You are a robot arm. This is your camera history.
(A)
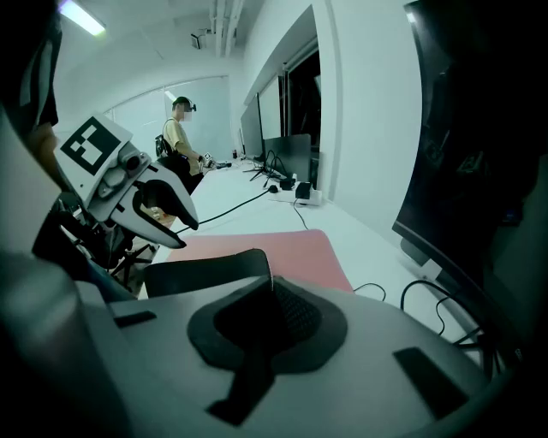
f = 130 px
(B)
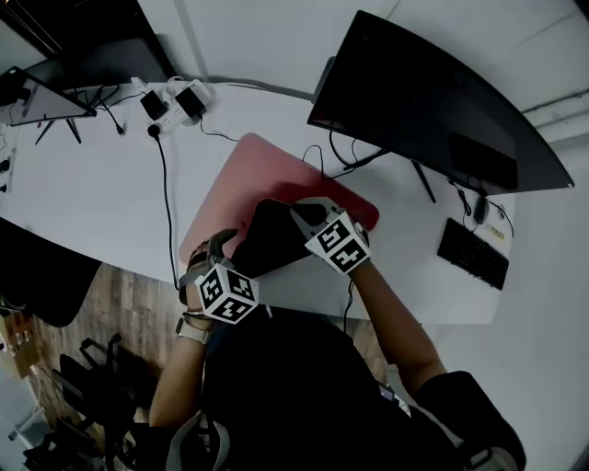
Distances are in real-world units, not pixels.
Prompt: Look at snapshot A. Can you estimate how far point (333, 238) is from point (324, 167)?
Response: About 378 mm

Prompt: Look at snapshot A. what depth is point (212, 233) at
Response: About 357 mm

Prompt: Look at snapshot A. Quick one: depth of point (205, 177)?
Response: About 1023 mm

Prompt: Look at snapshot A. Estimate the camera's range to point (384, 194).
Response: About 318 mm

